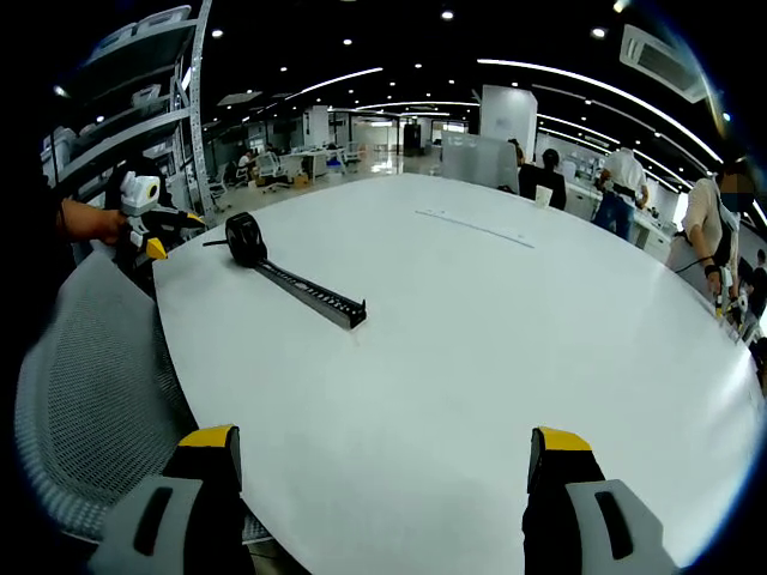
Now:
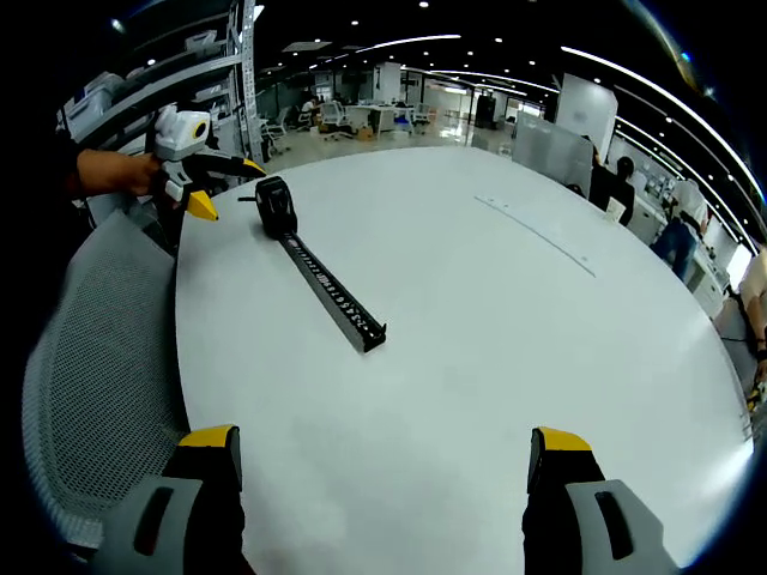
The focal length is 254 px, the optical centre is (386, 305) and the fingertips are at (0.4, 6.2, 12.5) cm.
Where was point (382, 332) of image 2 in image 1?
[362, 309]
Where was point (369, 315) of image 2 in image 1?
[348, 300]
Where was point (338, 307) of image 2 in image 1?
[321, 301]
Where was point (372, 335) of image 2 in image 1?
[354, 313]
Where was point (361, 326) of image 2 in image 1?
[343, 309]
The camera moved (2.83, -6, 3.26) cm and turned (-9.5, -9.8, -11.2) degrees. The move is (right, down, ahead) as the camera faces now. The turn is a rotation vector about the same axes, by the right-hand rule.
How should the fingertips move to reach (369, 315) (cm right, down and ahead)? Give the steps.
Same point in image 1: (348, 300)
Lens distortion: small
Corrected for the turn = (348, 300) rotated by (9.5, 9.8, 11.2) degrees = (397, 255)
Parallax in y = 255 - 315 = -60 px
Pixels from centre = 255 - 305 = -50 px
Depth = (focal length × move down - pixels from centre × move ahead) / parallax = (254 × (-6) - (-50) × 3.26) / (-60) = (-1524 - (-163)) / (-60) = -1361 / (-60) = 22.7 cm
Right of the camera = (x - centre x) × depth / focal length = (369 - 386) × 22.7 / 254 = -1.5 cm
Down from the camera = (y - centre y) × depth / focal length = (315 - 305) × 22.7 / 254 = 0.9 cm
From the fingertips = (right, down, depth) - fingertips = (-1.5, 0.9, 22.7) - (0.4, 6.2, 12.5) = (-1.9, -5.3, 10.2) cm
If I closed now, would that point be between the fingertips? no
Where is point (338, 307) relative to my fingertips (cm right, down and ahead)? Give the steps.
Same point in image 1: (321, 301)
Lens distortion: small
Corrected for the turn = (321, 301) rotated by (9.5, 9.8, 11.2) degrees = (371, 251)
Parallax in y = 251 - 307 = -56 px
Pixels from centre = 251 - 305 = -54 px
Depth = (focal length × move down - pixels from centre × move ahead) / parallax = (254 × (-6) - (-54) × 3.26) / (-56) = (-1524 - (-176.04)) / (-56) = -1347.96 / (-56) = 24.1 cm
Right of the camera = (x - centre x) × depth / focal length = (338 - 386) × 24.1 / 254 = -4.6 cm
Down from the camera = (y - centre y) × depth / focal length = (307 - 305) × 24.1 / 254 = 0.2 cm
From the fingertips = (right, down, depth) - fingertips = (-4.6, 0.2, 24.1) - (0.4, 6.2, 12.5) = (-5.0, -6.0, 11.6) cm
If I closed now, would that point be between the fingertips? no
